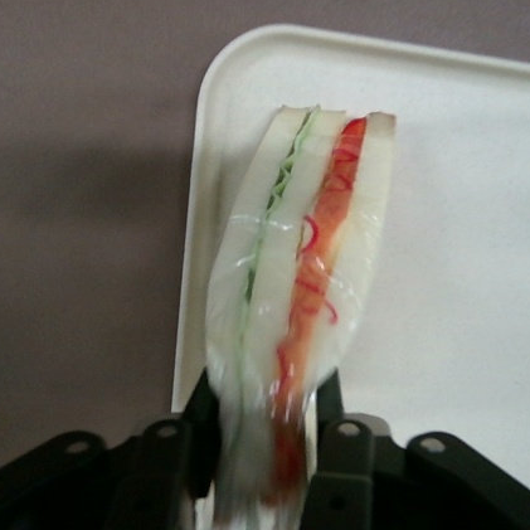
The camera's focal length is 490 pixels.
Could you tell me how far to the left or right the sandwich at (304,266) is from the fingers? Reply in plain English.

Approximately 1.1 centimeters to the right.

